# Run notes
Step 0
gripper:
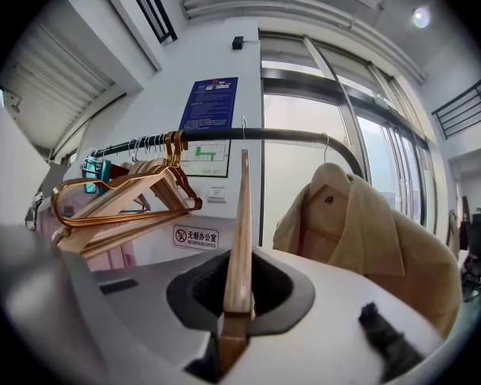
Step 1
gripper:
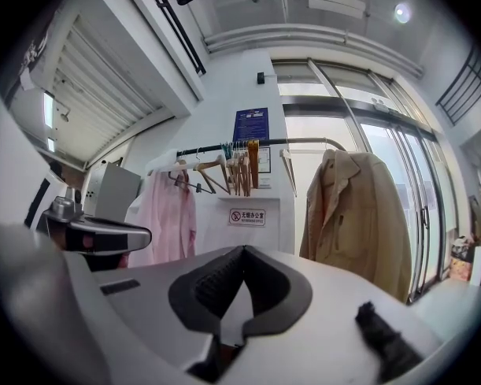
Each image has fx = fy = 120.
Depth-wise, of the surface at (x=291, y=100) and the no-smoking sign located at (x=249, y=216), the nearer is the no-smoking sign located at (x=249, y=216).
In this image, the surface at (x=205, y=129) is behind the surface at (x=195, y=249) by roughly 29.1 centimetres.
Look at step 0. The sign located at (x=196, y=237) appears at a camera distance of 55.6 centimetres.
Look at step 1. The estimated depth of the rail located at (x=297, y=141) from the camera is 49.1 centimetres.
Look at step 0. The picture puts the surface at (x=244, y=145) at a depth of 54.6 centimetres.
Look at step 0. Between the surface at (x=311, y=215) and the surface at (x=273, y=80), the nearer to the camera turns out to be the surface at (x=311, y=215).
